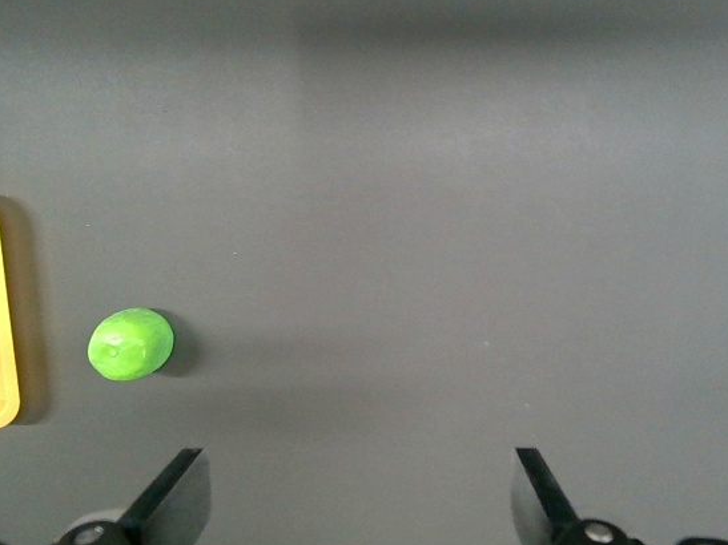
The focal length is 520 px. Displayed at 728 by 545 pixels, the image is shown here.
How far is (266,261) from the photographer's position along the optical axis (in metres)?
0.567

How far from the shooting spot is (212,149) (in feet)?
1.815

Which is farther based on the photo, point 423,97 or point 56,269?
point 56,269

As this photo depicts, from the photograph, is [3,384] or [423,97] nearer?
[423,97]

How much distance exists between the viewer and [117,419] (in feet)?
1.985

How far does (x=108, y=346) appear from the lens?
0.519 m

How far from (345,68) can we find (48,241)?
0.376m

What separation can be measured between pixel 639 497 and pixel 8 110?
2.700 ft

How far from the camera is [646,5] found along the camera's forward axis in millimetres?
505

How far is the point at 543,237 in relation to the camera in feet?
1.782

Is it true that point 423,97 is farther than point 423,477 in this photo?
No

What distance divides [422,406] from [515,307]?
0.499 feet

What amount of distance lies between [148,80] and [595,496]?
678 mm

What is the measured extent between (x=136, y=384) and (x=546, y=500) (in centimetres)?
57.6

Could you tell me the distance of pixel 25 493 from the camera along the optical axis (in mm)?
626

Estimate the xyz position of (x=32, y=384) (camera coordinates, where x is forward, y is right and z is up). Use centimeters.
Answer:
(60.6, -38.5, -13.1)

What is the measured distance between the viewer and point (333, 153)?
1.790 feet

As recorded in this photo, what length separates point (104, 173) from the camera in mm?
565

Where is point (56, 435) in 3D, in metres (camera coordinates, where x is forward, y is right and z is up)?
(0.613, -0.363, -0.193)

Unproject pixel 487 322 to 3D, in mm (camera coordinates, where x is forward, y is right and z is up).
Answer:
(560, 136, -55)

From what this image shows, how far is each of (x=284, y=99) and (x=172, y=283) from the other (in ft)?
0.771
